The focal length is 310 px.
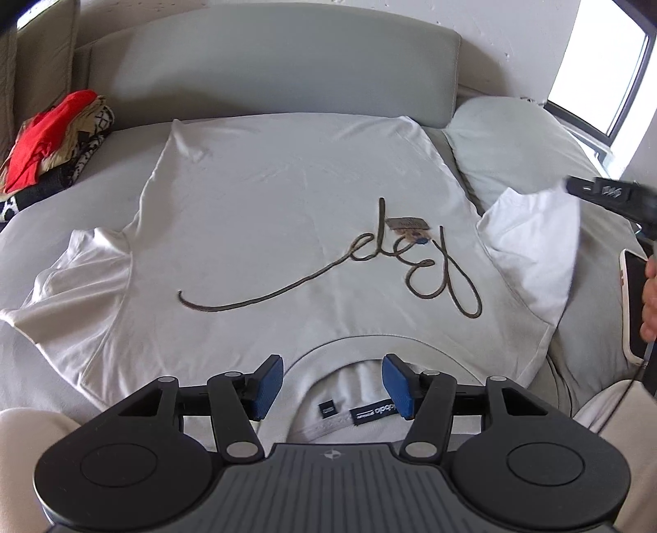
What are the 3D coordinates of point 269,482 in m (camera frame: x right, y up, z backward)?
(-0.013, -0.038, -0.049)

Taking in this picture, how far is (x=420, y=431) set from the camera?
0.065 m

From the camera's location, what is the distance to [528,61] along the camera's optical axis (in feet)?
1.678

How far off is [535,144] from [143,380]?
61.8 centimetres

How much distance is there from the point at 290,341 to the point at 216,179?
24.7 cm

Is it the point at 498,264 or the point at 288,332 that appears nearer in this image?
the point at 288,332

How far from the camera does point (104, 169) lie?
36.0 cm

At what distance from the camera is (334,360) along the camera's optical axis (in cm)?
19.9

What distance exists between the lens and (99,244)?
239 millimetres

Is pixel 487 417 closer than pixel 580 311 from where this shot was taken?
Yes

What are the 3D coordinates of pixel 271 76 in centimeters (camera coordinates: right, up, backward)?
(-12.8, 41.6, -48.8)

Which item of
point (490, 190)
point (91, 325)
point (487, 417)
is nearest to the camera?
point (487, 417)

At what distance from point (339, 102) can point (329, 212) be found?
0.353m

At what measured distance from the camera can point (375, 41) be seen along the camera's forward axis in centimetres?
45.7

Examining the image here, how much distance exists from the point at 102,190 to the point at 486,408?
1.592 ft

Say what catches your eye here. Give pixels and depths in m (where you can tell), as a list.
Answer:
- backrest (287,61): 0.474 m
- phone (634,303)
- white T-shirt (287,213): 0.311 m
- grey sofa seat (24,229)
- grey pillow (505,143): 0.425 m
- collar (328,349): 0.205 m

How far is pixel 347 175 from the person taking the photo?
371 millimetres

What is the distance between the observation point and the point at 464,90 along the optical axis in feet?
1.840
